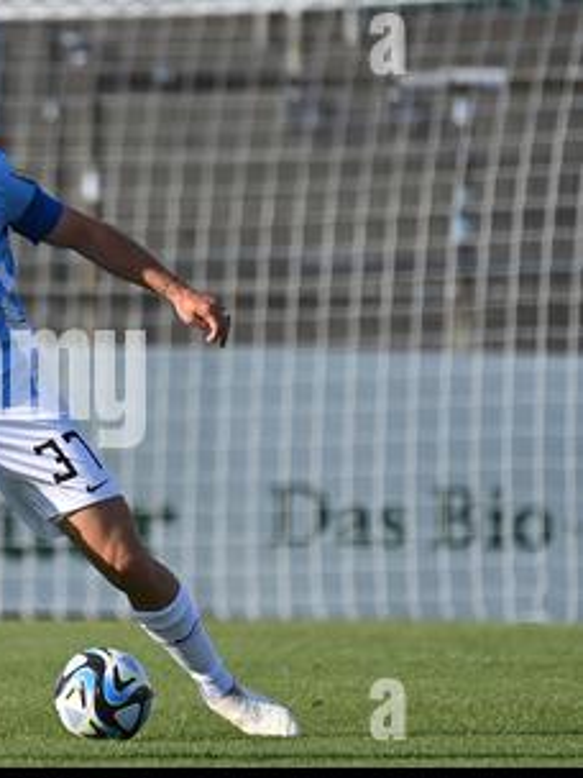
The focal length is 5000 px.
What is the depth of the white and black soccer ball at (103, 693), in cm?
1377.3
